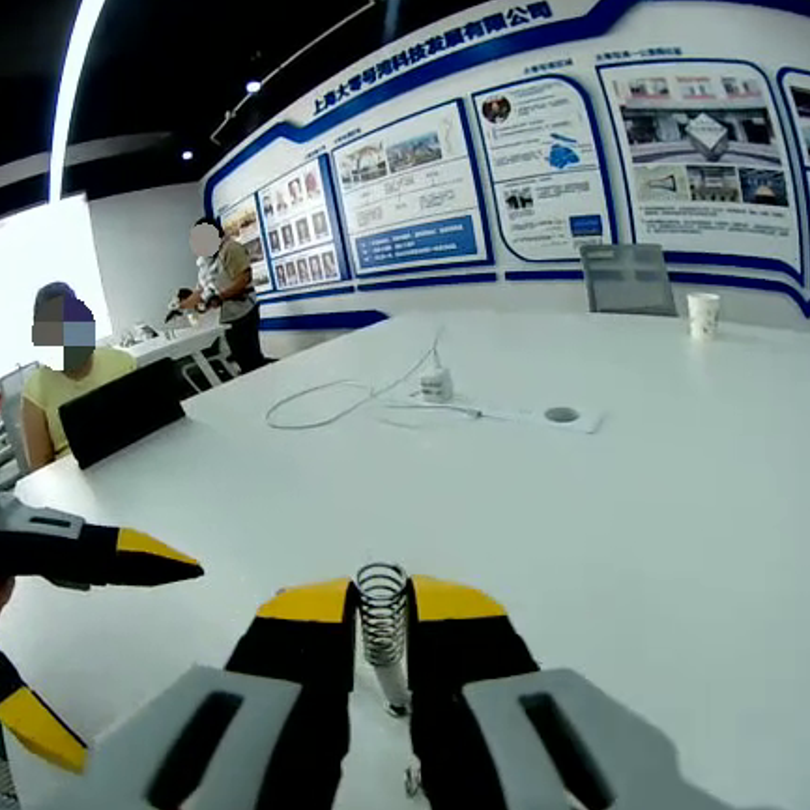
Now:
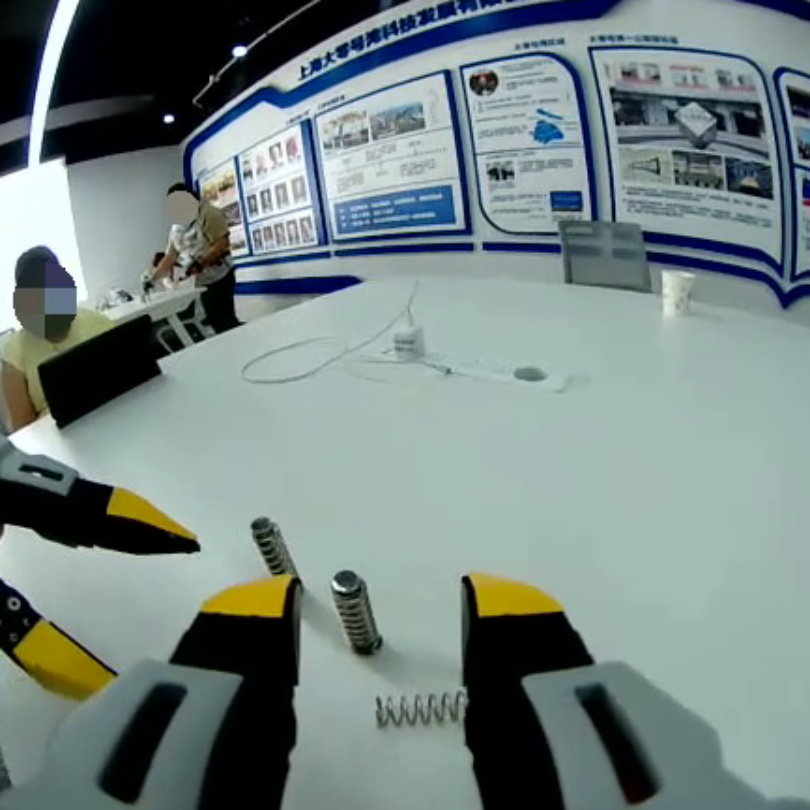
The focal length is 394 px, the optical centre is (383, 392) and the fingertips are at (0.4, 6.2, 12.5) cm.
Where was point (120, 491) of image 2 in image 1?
[129, 531]
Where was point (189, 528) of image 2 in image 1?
[194, 557]
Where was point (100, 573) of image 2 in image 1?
[119, 618]
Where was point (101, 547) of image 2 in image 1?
[115, 584]
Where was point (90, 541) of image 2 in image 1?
[103, 581]
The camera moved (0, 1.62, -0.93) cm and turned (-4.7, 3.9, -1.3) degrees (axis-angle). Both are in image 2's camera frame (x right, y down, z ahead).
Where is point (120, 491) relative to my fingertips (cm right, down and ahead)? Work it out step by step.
In image 1: (129, 531)
Lens distortion: too large to triangulate
Depth by eye: about 15.5 cm
Right of the camera: about -12.6 cm
Down from the camera: about 4.7 cm
From the fingertips = (right, down, depth) - fingertips = (-12.6, 4.7, 15.5) - (0.4, 6.2, 12.5) = (-13.0, -1.5, 3.0) cm
Between the fingers? no
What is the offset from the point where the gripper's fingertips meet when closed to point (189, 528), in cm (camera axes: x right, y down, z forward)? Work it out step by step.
In image 1: (194, 557)
Lens distortion: too large to triangulate
Depth by eye: about 26.8 cm
Right of the camera: about -15.1 cm
Down from the camera: about 10.6 cm
From the fingertips = (right, down, depth) - fingertips = (-15.1, 10.6, 26.8) - (0.4, 6.2, 12.5) = (-15.5, 4.4, 14.3) cm
Between the fingers? no
